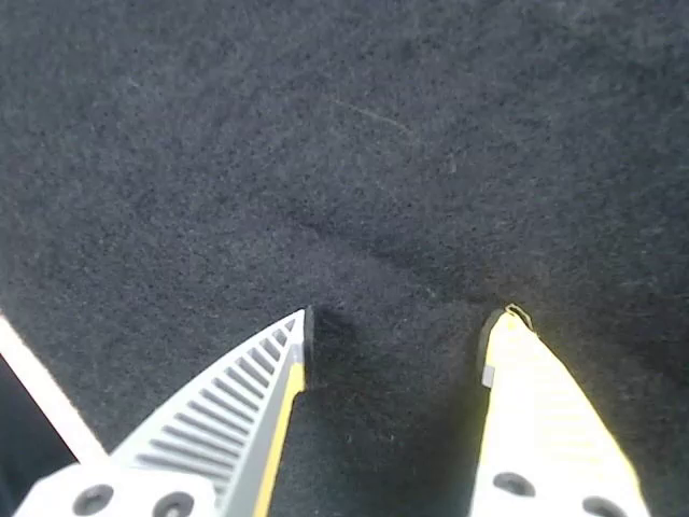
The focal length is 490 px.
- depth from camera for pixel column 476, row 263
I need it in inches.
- 4.6 inches
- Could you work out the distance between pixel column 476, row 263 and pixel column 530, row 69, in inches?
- 1.8 inches
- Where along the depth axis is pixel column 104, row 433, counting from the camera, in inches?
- 5.6 inches
